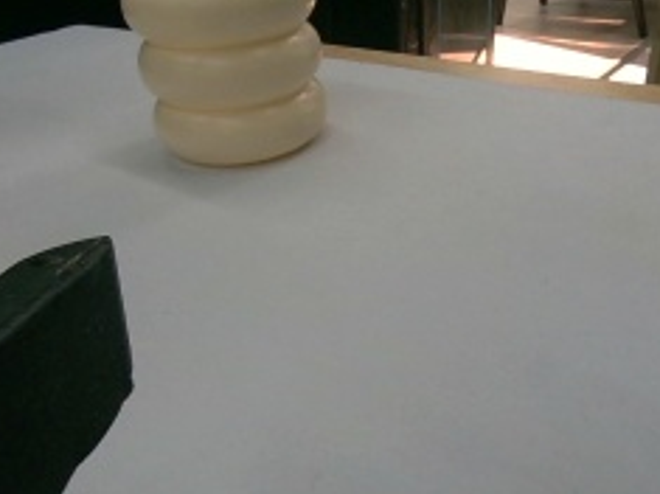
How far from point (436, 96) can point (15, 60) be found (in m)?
0.423

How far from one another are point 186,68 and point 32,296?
0.267 metres

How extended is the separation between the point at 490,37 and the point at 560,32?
3.836 feet

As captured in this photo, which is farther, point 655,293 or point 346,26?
point 346,26

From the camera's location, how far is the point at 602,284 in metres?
0.226

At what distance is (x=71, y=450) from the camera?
0.078 metres

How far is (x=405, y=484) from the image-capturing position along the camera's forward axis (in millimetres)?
163

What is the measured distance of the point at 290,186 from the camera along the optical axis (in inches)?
12.81

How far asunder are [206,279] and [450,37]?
79.75 inches

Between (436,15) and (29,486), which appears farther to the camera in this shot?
(436,15)

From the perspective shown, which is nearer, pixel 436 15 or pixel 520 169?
pixel 520 169

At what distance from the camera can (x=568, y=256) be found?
24.6 centimetres

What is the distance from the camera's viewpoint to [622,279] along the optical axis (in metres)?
0.228

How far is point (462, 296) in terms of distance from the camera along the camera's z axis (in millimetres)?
231

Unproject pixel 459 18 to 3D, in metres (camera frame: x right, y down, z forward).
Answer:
(0.439, -0.772, 2.065)

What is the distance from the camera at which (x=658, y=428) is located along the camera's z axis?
0.548ft

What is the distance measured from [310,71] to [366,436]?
22.6 cm

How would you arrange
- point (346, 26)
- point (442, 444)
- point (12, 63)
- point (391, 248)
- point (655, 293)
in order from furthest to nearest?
point (346, 26) > point (12, 63) > point (391, 248) > point (655, 293) > point (442, 444)

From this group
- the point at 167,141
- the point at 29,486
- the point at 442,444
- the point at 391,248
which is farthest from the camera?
the point at 167,141

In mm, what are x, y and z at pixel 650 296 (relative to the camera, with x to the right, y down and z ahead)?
(118, 18, 217)

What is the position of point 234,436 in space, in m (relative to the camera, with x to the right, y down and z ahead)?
(-0.029, 0.057, 0.184)

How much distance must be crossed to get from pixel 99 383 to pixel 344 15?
1616mm

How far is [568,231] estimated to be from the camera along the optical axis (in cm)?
26.1
